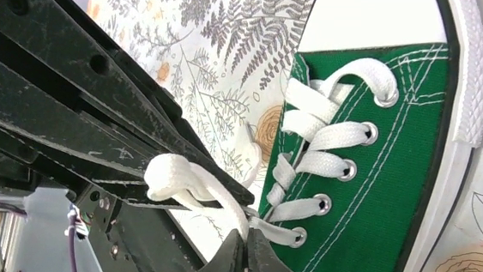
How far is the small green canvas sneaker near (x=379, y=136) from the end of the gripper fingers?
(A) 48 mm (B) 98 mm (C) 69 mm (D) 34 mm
(C) 69 mm
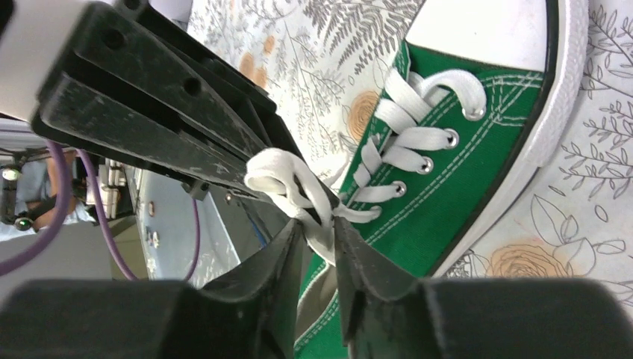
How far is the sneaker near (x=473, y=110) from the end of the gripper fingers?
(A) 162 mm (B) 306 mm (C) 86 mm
(C) 86 mm
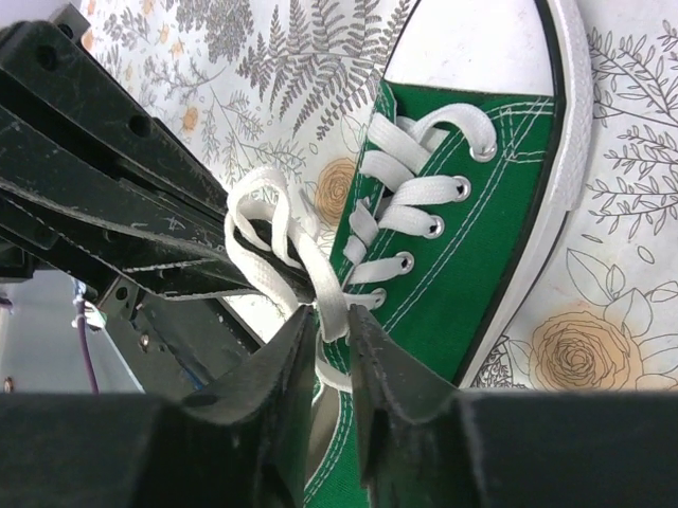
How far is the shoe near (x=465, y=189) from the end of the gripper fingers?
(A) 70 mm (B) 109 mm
(A) 70 mm
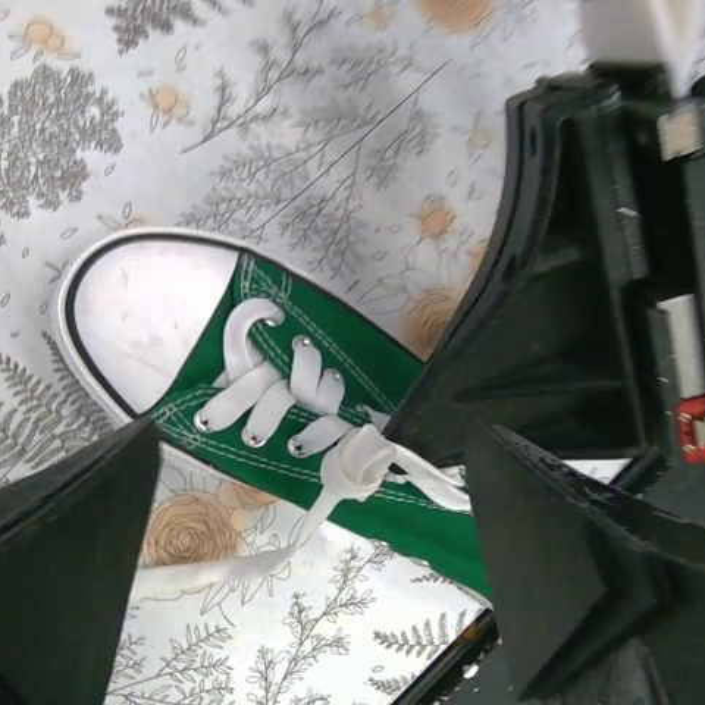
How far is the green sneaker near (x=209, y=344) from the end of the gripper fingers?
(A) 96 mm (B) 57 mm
(A) 96 mm
